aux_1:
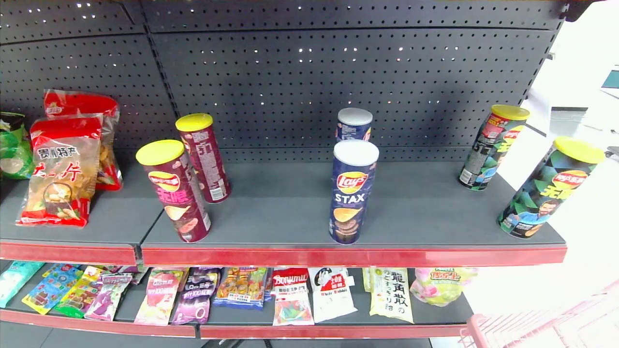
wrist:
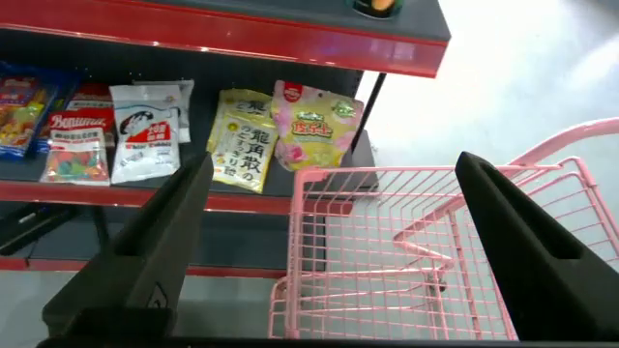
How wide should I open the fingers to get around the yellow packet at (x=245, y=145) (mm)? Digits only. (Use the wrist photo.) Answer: 122
